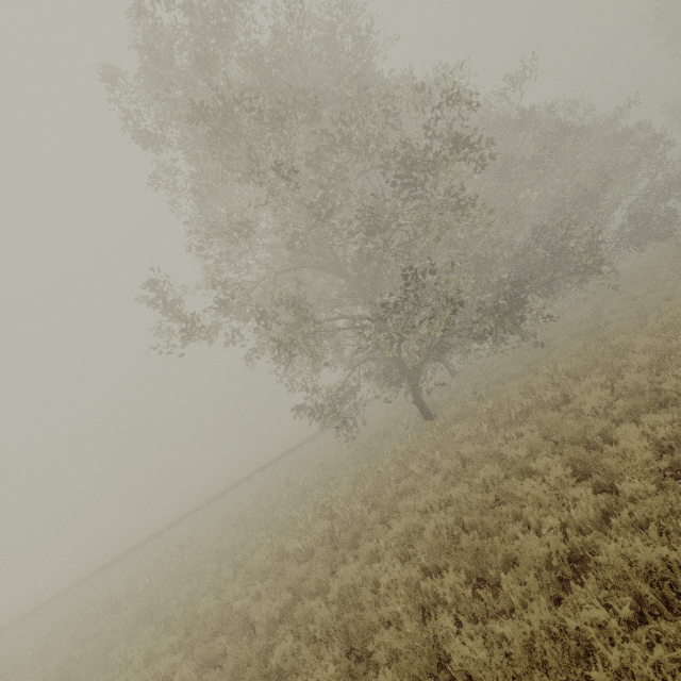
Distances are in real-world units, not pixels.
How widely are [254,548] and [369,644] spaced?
24.9 ft

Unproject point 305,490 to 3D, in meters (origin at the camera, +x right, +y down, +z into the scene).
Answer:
(-1.41, 6.10, 13.88)

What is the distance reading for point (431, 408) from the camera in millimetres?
16688

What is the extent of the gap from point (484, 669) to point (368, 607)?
6.96ft

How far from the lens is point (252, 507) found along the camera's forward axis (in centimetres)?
1714

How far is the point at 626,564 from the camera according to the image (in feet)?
13.4

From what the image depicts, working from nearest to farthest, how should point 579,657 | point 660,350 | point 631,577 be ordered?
point 579,657
point 631,577
point 660,350

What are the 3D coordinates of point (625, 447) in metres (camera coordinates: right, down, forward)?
(4.83, 1.82, 5.78)

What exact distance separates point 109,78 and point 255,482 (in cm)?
2282

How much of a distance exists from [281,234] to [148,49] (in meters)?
6.27

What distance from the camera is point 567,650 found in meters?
3.46

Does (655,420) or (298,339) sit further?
(298,339)

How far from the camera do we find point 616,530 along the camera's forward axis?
4.72 m

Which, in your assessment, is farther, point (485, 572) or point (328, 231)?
point (328, 231)

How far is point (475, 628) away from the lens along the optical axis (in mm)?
4602

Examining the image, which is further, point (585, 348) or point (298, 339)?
point (585, 348)

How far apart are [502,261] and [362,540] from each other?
13314 mm

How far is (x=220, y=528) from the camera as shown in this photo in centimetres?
1702

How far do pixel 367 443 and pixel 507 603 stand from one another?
1090 cm

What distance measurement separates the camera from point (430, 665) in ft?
14.8

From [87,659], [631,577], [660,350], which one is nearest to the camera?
[631,577]

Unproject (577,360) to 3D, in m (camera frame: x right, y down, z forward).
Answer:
(7.43, 0.62, 10.69)
